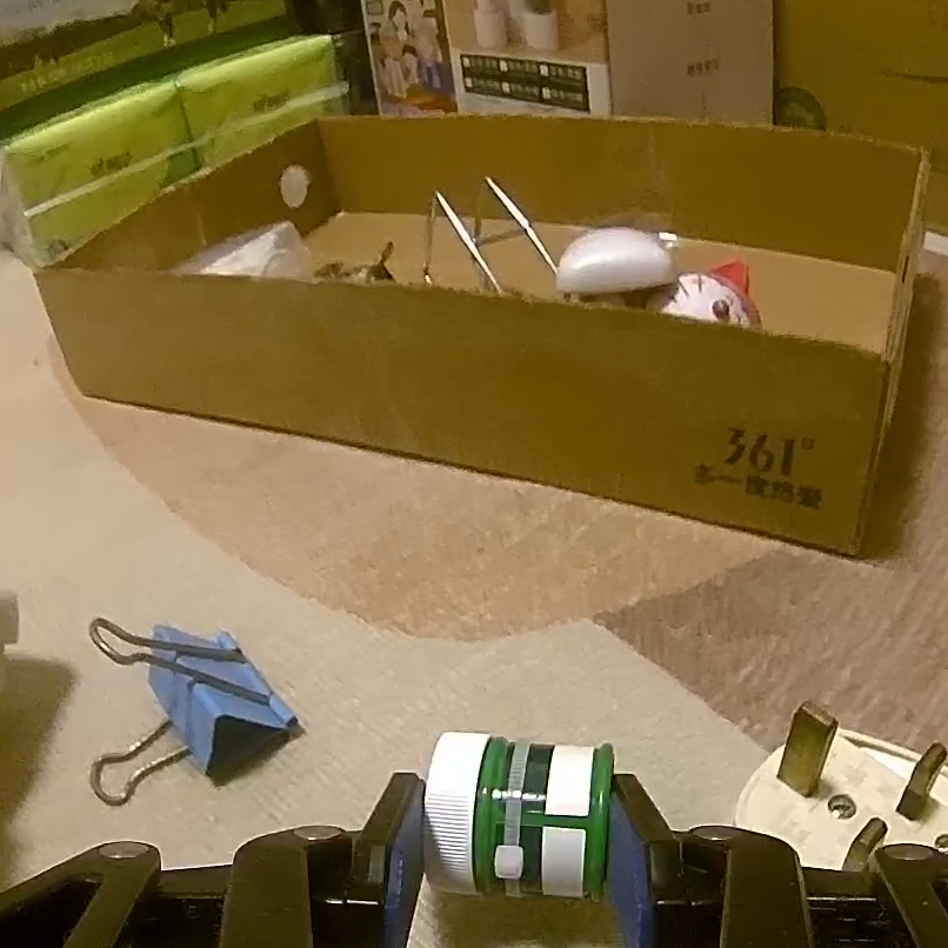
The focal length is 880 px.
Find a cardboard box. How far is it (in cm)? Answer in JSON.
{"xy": [707, 420], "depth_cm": 23.5}
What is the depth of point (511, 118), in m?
0.407
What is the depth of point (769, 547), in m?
0.250
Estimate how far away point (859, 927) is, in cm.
8.4
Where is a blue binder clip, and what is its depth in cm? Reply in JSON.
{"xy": [218, 702], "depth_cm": 20.2}
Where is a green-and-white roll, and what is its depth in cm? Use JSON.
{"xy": [512, 813], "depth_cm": 12.7}
